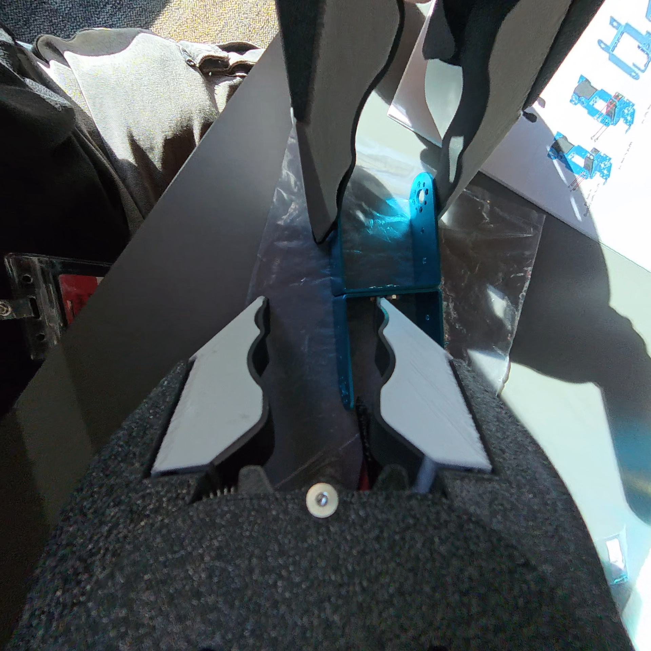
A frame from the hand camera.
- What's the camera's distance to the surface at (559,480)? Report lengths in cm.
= 5.8
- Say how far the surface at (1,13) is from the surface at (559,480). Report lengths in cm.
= 138.1
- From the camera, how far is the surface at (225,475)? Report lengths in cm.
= 6.5
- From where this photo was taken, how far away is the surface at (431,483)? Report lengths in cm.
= 6.4
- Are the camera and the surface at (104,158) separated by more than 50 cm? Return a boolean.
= false
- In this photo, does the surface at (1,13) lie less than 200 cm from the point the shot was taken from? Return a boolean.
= true
